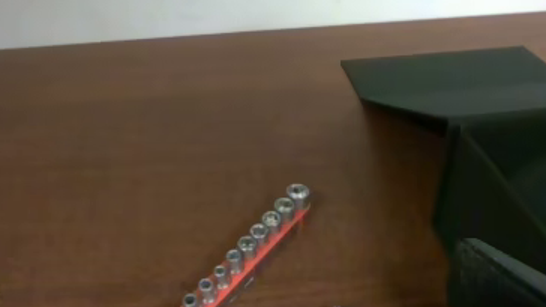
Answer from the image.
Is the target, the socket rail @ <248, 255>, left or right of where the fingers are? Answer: Pretty sure it's right.
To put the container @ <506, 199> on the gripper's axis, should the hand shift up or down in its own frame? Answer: Go down.
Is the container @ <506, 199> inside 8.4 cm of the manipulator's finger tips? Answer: no
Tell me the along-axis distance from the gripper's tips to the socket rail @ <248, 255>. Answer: 15.1 cm from the fingertips.
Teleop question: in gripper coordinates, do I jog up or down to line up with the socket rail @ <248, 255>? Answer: Move down.
